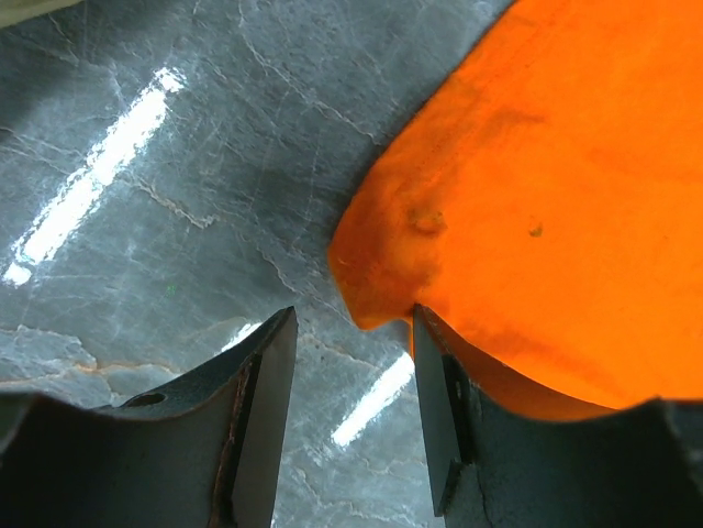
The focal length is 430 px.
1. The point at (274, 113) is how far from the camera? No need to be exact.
14 cm
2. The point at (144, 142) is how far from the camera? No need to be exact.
13 cm
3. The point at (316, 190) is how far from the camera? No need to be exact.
15 cm
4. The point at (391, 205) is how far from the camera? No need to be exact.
15 cm
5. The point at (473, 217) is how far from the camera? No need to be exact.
17 cm
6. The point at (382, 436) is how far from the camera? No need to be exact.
20 cm
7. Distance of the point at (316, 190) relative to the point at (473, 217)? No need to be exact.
6 cm
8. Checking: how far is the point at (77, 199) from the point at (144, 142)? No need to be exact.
3 cm
